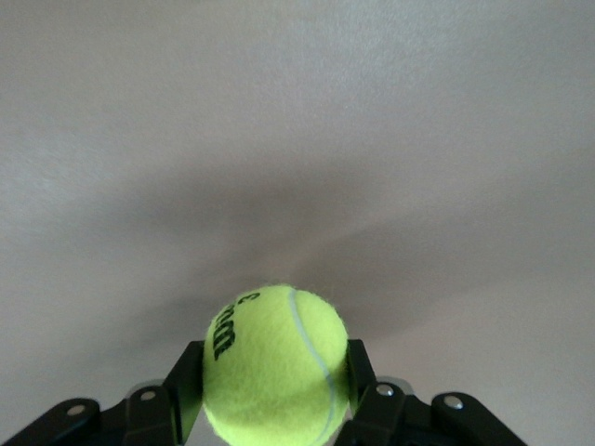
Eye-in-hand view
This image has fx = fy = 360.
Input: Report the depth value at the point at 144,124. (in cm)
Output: 18.3 cm
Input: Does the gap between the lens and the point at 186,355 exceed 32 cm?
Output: no
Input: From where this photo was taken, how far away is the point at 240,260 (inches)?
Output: 8.0 in
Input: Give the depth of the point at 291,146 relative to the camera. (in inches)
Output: 7.3 in
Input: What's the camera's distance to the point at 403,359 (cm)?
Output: 22.1 cm
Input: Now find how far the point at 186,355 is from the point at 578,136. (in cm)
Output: 21.5 cm
